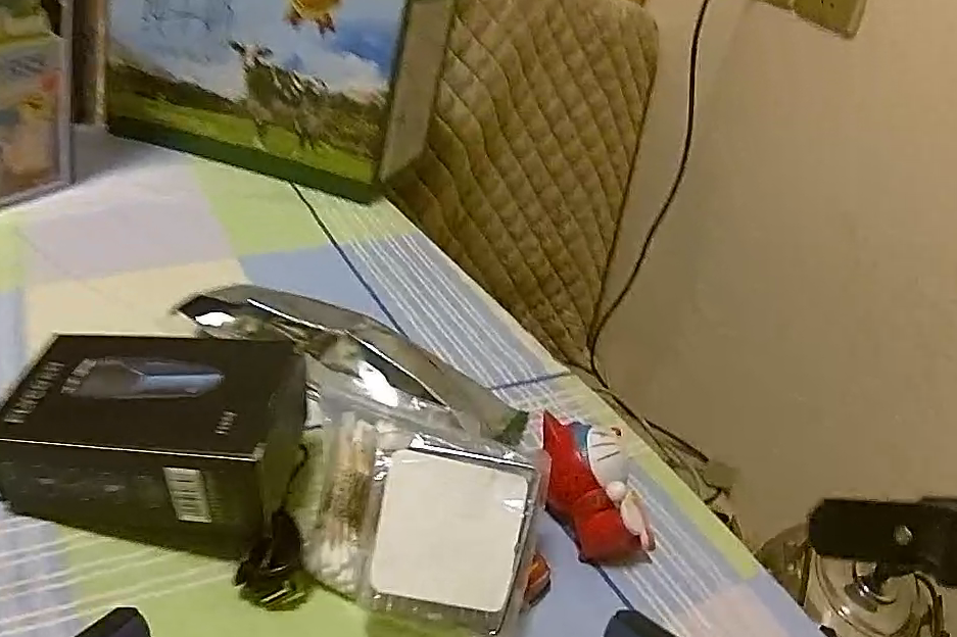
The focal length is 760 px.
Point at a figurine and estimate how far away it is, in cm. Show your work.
Pixel: (594, 502)
Opposite edges: (570, 423), (611, 560)
Apparent size = sqrt((611 - 570)^2 + (560 - 423)^2) = 143 px
Physical size ≈ 6.7 cm
Distance from the camera = focal length * physical size / apparent size = 760 * 6.7 / 143 = 35.6 cm
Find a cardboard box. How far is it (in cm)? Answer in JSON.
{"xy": [277, 51], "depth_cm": 53.9}
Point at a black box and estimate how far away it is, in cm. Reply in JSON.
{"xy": [152, 438], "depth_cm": 28.1}
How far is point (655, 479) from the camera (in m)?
0.402
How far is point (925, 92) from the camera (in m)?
0.573
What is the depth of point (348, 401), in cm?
34.6
